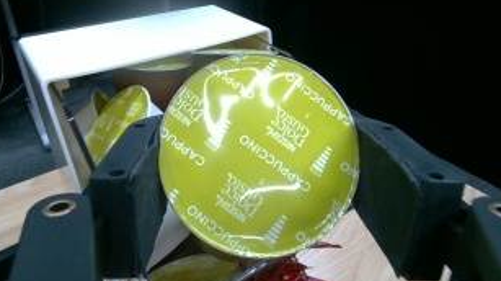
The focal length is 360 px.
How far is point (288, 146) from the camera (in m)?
0.091
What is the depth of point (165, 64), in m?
0.198
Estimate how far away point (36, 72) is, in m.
0.168
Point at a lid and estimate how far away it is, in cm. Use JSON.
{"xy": [258, 151], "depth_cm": 9.1}
